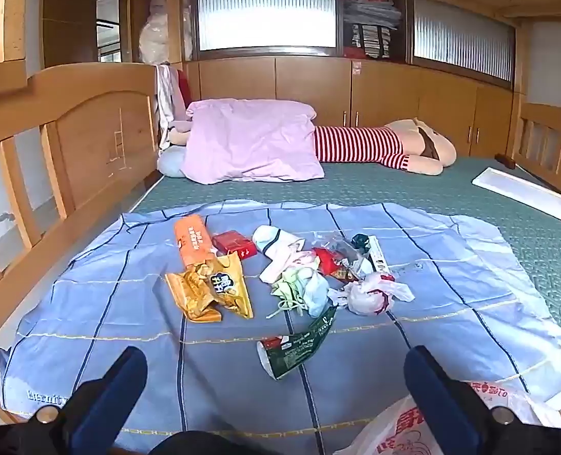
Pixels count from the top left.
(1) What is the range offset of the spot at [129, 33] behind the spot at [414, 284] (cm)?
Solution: The distance from the camera to the spot at [129, 33] exceeds that to the spot at [414, 284] by 79.4 centimetres.
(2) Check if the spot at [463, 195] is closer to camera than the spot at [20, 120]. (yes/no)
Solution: No
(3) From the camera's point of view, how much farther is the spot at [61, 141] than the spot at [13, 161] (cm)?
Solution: The offset in depth of the spot at [61, 141] relative to the spot at [13, 161] is 15.4 centimetres.
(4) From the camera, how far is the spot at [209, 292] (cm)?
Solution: The picture puts the spot at [209, 292] at a depth of 46.2 centimetres.
